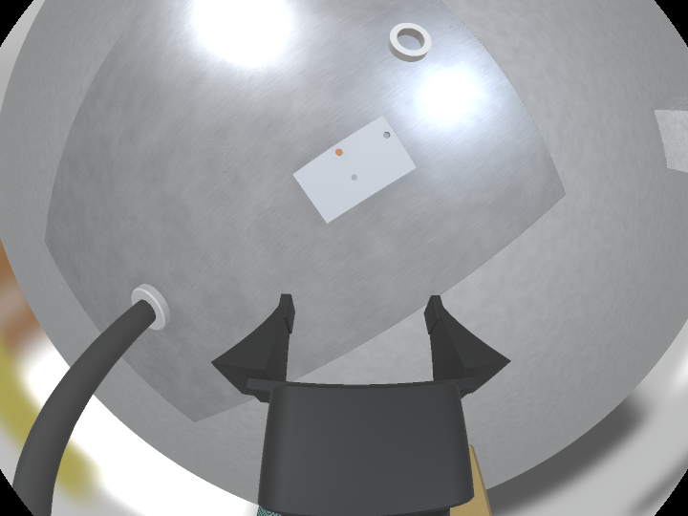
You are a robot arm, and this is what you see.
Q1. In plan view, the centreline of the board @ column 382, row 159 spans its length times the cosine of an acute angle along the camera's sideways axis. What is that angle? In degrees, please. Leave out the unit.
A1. 34

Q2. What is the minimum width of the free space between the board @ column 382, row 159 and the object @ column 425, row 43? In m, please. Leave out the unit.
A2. 0.079

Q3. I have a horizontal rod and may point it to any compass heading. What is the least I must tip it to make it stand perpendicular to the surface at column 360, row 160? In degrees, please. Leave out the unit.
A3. 90

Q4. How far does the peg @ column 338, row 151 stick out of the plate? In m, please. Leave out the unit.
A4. 0.006

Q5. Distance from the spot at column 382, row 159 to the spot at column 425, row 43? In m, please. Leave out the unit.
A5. 0.153

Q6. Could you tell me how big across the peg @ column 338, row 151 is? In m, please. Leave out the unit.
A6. 0.008

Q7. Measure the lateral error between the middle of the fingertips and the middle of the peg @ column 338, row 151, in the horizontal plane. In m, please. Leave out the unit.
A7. 0.097

